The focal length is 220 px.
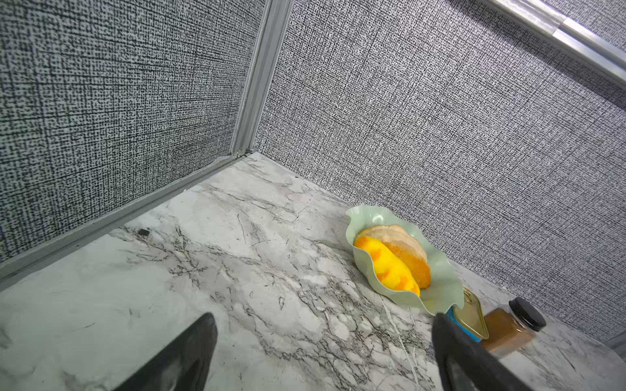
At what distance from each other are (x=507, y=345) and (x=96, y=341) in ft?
1.573

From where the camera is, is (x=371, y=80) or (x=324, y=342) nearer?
(x=324, y=342)

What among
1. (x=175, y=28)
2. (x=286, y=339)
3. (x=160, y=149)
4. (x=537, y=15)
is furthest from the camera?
(x=537, y=15)

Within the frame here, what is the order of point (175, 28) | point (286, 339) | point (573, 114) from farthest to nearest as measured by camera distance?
point (573, 114) > point (175, 28) > point (286, 339)

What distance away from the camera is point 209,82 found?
0.398m

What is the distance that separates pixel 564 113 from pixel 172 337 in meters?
0.752

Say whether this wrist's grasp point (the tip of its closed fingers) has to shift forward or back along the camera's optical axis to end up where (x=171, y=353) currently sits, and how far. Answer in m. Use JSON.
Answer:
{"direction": "back", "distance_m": 0.026}

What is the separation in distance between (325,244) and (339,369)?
0.599 feet

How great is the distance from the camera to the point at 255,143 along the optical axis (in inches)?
23.77

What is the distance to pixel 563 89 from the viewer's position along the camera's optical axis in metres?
0.441

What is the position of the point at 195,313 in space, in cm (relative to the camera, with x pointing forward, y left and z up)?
(21.7, 12.4, -10.7)

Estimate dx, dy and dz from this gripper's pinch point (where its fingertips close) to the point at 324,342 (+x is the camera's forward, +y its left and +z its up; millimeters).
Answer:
(159, -5, -106)

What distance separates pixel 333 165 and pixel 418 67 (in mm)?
278

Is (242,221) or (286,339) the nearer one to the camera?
(286,339)

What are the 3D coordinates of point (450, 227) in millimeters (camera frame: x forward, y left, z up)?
(596, -355, -71)

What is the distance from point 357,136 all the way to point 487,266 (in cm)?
50.3

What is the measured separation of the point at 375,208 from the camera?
45.6 cm

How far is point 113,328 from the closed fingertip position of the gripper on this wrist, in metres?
0.198

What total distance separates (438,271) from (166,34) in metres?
0.551

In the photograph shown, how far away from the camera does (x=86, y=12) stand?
0.204m

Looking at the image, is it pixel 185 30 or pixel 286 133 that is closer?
pixel 185 30

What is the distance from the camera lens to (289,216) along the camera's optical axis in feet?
1.345

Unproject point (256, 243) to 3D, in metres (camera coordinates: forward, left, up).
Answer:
(0.323, 0.093, -0.062)

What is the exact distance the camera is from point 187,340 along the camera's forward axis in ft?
0.246

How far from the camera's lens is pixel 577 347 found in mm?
510

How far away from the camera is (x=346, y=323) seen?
0.286 meters

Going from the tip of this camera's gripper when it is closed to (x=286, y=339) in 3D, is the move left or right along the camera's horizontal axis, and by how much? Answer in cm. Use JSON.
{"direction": "left", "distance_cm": 3.6}
